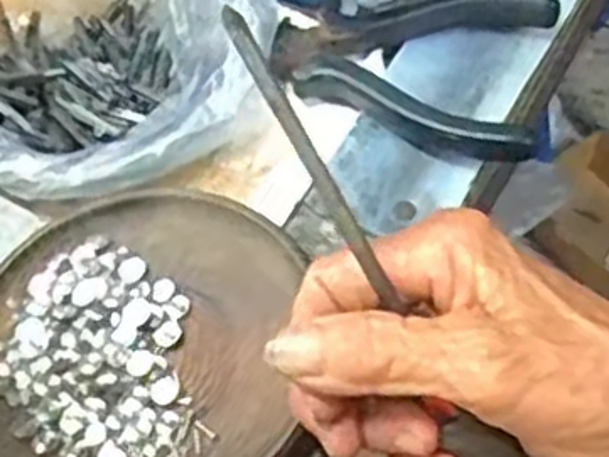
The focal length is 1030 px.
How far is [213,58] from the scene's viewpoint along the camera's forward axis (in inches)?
14.99

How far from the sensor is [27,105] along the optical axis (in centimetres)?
38.7

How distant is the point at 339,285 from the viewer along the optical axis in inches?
11.40

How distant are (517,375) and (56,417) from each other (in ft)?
0.484

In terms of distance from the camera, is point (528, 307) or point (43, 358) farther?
point (43, 358)

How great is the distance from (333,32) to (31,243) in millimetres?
136

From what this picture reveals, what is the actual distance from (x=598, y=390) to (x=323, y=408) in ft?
0.244

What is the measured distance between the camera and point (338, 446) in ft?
0.955

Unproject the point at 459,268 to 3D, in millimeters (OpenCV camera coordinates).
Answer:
(42, 11, 276)

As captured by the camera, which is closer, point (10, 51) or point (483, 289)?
point (483, 289)

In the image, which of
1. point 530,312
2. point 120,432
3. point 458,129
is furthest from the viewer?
point 458,129

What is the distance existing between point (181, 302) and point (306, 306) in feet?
0.230

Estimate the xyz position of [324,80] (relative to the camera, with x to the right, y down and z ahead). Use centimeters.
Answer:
(0.8, -5.5, 38.3)

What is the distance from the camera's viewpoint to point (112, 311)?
34.4 cm

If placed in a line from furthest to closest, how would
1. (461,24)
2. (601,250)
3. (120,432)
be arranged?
(601,250), (461,24), (120,432)

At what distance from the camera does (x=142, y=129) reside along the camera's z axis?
14.62 inches

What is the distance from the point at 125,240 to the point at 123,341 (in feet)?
0.129

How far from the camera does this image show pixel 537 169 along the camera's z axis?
2.893 ft

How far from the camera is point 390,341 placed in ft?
0.875

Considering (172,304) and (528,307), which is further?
(172,304)

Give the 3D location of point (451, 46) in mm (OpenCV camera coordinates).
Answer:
(58, -72, 402)

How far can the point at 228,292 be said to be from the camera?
35.2 centimetres
